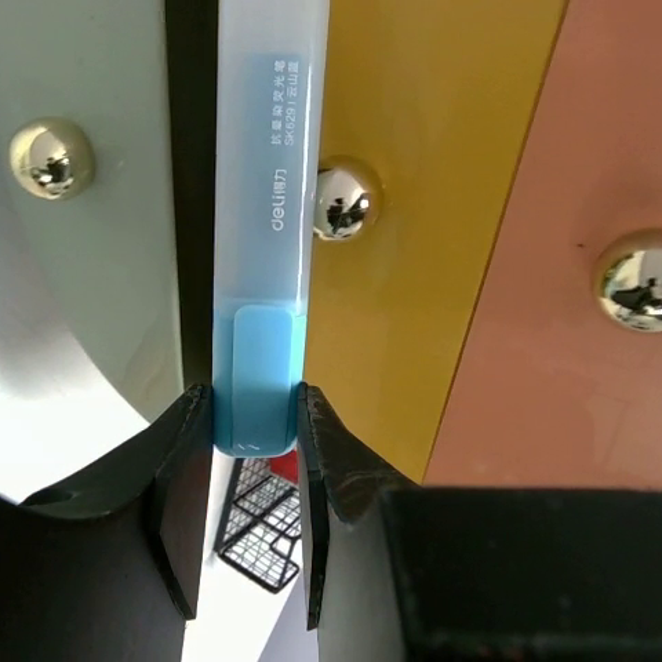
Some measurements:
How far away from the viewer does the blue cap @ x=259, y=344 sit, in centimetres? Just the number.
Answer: 13.1
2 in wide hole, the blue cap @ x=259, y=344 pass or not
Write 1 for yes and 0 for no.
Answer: 1
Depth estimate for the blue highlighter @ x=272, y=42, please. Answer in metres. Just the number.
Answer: 0.110
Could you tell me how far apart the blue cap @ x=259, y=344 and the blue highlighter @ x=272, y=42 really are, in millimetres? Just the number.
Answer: 66
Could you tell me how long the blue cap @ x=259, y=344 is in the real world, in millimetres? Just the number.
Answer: 39
